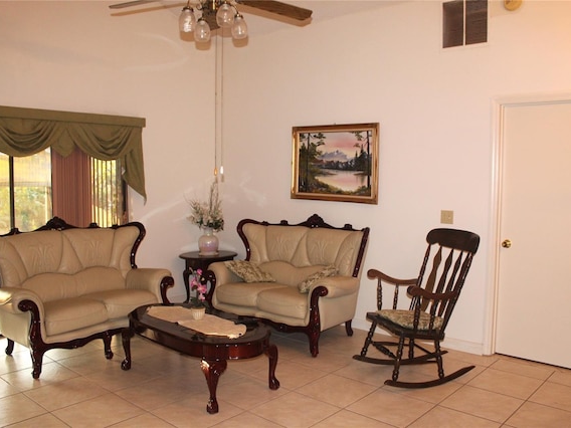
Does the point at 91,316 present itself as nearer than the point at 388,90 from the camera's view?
Yes

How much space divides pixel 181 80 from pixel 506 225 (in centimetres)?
393

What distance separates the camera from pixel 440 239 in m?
4.55

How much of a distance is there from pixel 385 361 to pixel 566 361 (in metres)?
1.46

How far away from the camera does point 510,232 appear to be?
15.0ft

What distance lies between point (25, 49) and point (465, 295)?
15.2 ft

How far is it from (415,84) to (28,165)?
3.79 m

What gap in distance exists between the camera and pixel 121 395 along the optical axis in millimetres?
3766

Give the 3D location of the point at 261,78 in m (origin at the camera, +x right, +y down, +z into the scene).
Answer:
(-0.27, -1.57, 6.24)

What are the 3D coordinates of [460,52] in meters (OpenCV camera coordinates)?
(1.55, -1.42, 4.70)

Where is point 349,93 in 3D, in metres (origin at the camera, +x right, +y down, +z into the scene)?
(0.66, -1.23, 5.49)

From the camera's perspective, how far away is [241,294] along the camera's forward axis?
503cm

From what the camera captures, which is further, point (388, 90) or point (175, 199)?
point (175, 199)

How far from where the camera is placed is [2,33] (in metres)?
4.90

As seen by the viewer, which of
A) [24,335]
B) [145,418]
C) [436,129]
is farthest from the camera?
[436,129]

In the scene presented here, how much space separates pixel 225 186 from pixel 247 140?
0.67 metres

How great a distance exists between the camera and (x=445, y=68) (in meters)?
4.80

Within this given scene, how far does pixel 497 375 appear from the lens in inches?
165

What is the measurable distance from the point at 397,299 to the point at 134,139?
3.26 metres

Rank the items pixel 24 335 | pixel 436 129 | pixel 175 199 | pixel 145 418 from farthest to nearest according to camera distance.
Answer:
1. pixel 175 199
2. pixel 436 129
3. pixel 24 335
4. pixel 145 418

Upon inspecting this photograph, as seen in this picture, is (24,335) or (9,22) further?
(9,22)

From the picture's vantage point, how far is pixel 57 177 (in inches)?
213

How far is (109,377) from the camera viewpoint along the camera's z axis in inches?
161
